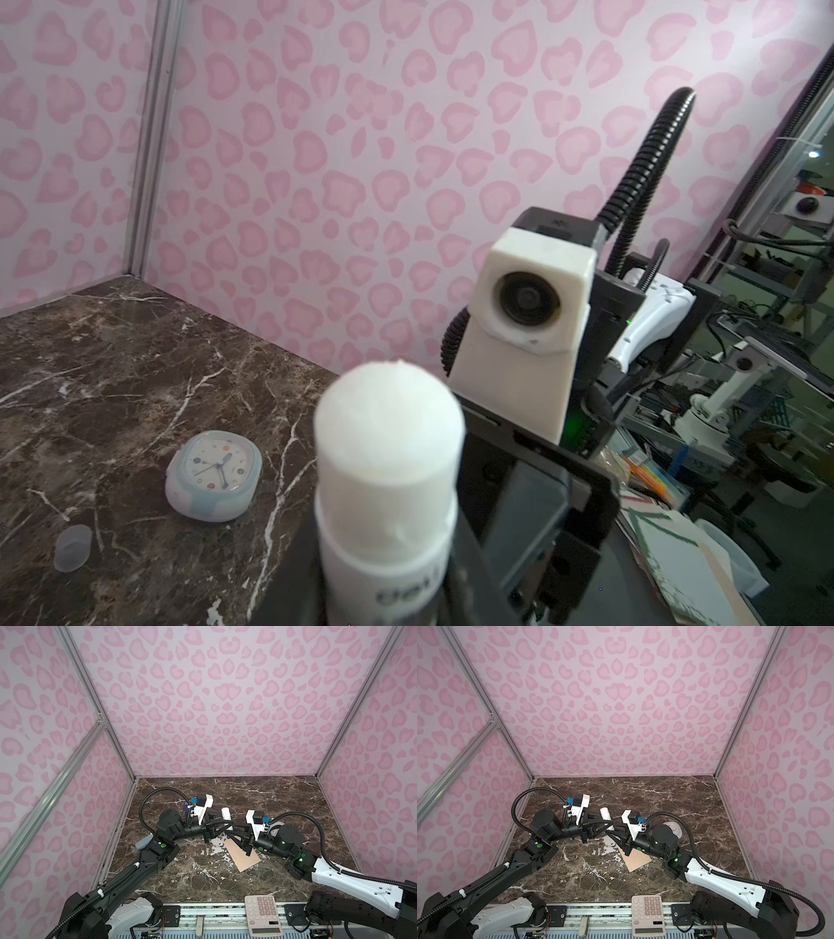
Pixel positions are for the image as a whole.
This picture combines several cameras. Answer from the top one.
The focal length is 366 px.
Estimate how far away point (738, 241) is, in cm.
59.1
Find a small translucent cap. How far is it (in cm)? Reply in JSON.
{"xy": [70, 547], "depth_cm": 33.9}
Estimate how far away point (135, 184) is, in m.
0.722
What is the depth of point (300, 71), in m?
0.657
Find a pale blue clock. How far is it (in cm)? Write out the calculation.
Position in the image: (212, 476)
Endpoints: (169, 463), (256, 488)
Size in the image = √((256 - 169)² + (488 - 463)²) = 91 px
True size ≈ 10.0 cm
Distance from the camera = focal length × true size / size in the image = 366 × 10.0 / 91 = 40.2 cm
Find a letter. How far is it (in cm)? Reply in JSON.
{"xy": [677, 560], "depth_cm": 60.7}
